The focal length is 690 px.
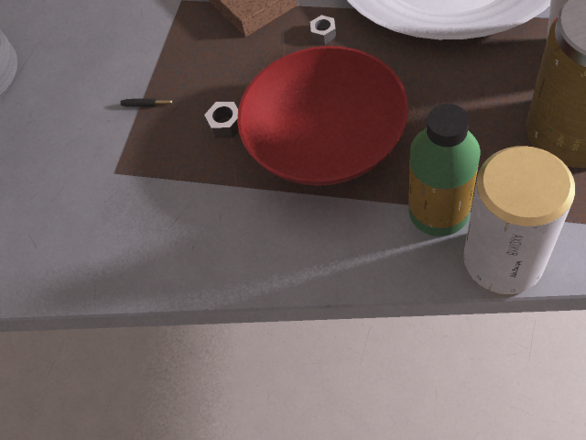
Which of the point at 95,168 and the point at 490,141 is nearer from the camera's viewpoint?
the point at 490,141

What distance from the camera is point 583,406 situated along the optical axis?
1.253 m

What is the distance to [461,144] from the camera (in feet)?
1.691

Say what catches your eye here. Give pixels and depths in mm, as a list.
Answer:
- bowl (322, 115): 684 mm
- plug (144, 103): 718 mm
- can (516, 217): 470 mm
- nut (321, 25): 743 mm

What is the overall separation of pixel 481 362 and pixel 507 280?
0.825 meters

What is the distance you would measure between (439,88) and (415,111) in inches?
1.44

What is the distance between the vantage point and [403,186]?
635 millimetres

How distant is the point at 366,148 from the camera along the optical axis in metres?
0.656

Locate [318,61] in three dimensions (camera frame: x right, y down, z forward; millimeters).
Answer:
(25, -156, 685)

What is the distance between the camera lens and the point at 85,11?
0.811 meters

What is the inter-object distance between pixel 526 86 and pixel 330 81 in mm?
189

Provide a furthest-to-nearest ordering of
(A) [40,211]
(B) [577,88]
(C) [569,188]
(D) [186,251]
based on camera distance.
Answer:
(A) [40,211] → (D) [186,251] → (B) [577,88] → (C) [569,188]

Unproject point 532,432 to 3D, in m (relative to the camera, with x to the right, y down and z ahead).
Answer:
(0.428, 0.379, 1.242)

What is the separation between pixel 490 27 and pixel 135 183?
38.4 centimetres

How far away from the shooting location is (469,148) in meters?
0.522

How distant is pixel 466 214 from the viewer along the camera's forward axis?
59.1 cm

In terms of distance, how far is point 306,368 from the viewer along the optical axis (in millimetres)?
1355
